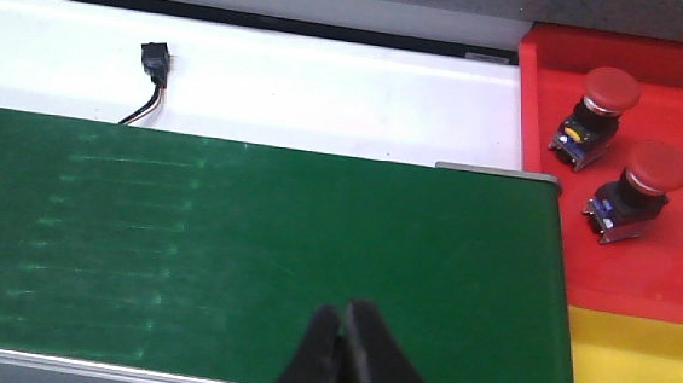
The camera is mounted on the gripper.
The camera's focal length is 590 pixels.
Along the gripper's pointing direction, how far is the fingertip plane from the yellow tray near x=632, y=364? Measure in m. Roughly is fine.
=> I'd say 0.22m.
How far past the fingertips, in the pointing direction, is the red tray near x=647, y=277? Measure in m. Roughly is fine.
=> About 0.26m along the axis.
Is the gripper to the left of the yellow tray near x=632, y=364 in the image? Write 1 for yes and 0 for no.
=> 1
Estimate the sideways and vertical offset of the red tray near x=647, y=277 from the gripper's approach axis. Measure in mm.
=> Move the gripper 204mm to the right and 129mm down.
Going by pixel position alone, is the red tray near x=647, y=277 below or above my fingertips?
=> The red tray near x=647, y=277 appears above the fingertips in the picture.
